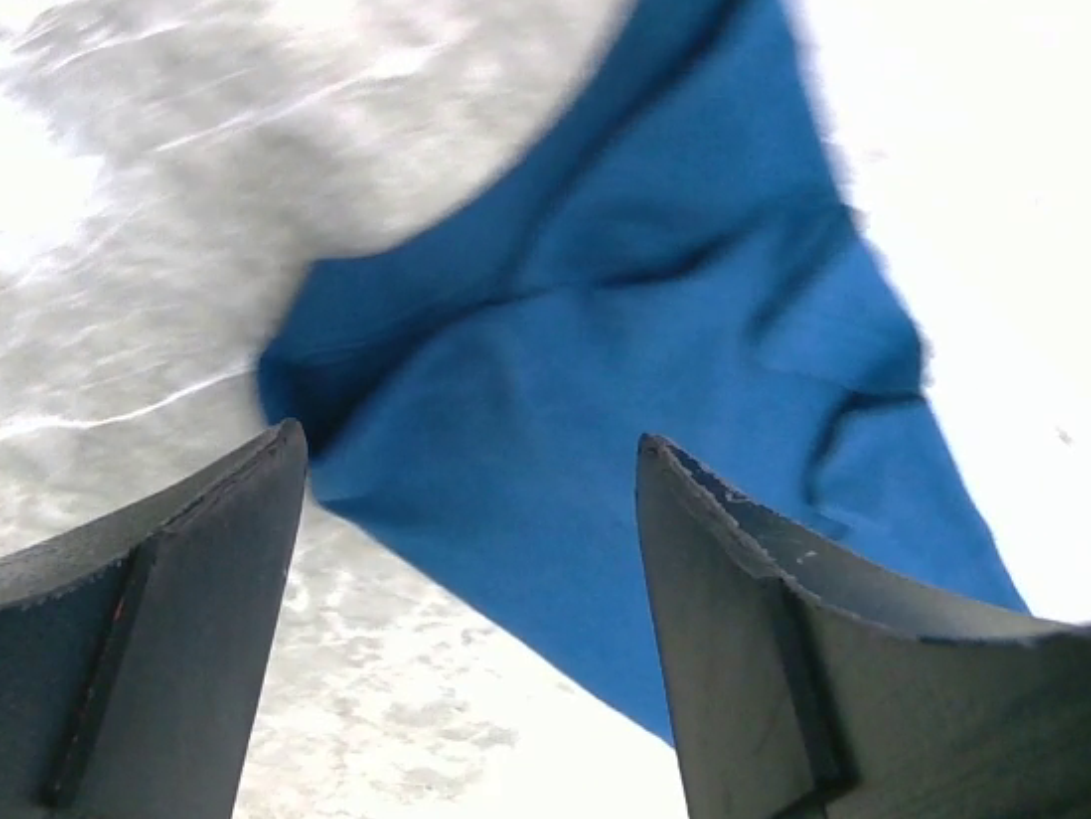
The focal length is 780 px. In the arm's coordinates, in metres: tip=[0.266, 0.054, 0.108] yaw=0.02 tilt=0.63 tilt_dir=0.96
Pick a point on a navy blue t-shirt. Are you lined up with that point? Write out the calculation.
Navy blue t-shirt: pixel (662, 370)
Spot straight below the gripper: (357, 302)
Error right in the picture: about 0.102 m
Error up in the picture: about -0.032 m
Picture right, in the arm's axes = (cos(yaw), sin(yaw)) = (cos(0.02), sin(0.02)) = (1.000, 0.020)
Picture up, in the arm's axes = (-sin(yaw), cos(yaw)) = (-0.020, 1.000)
Move = error right * picture right + error up * picture up = 0.102 * (1.000, 0.020) + (-0.032) * (-0.020, 1.000) = (0.103, -0.030) m
Goal = tip + move = (0.266, 0.054) + (0.103, -0.030) = (0.369, 0.024) m
Distance to move = sqrt(0.103^2 + (-0.030)^2) = 0.107 m
Lined up (within 0.02 m)? 0.107 >= 0.02, so no
